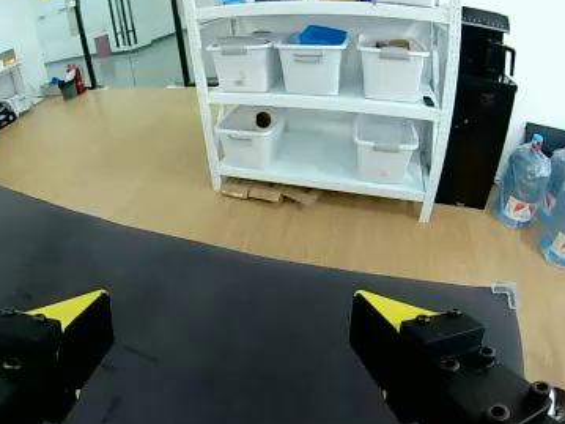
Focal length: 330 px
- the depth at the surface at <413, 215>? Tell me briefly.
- I'd say 5.3 feet.
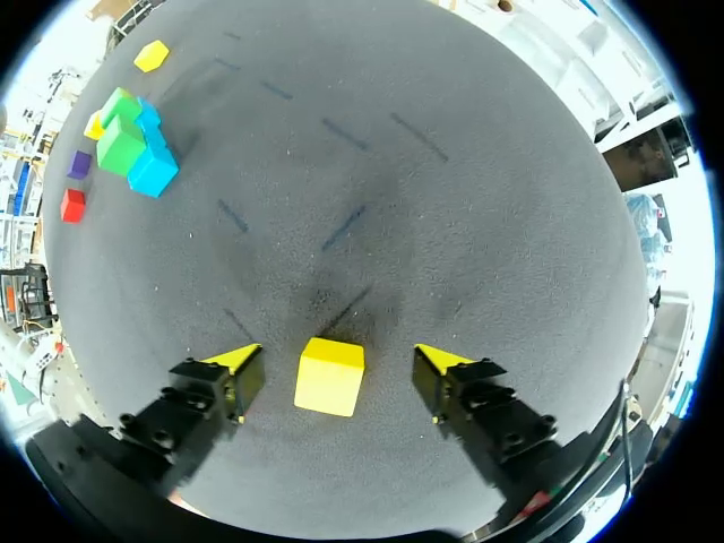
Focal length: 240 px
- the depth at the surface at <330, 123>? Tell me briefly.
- I'd say 0.4 feet.
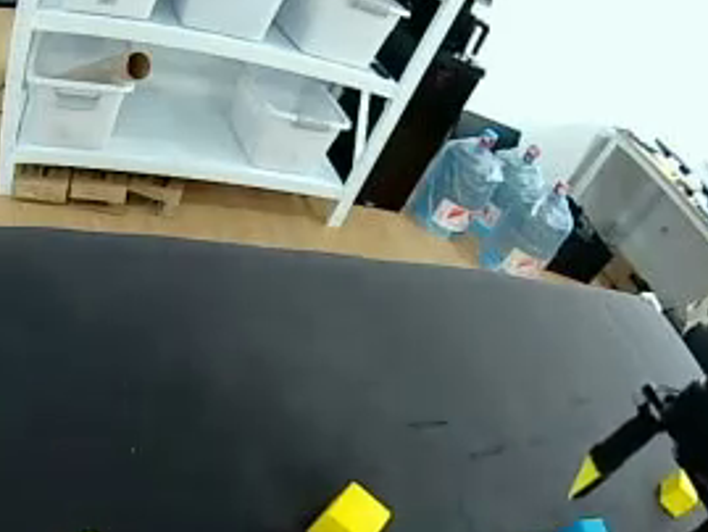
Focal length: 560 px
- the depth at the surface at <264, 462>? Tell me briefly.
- I'd say 1.0 feet.
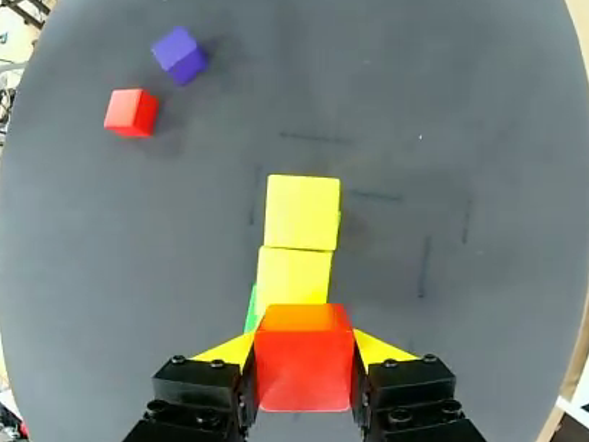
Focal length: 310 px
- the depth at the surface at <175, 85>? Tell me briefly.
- I'd say 0.7 feet.
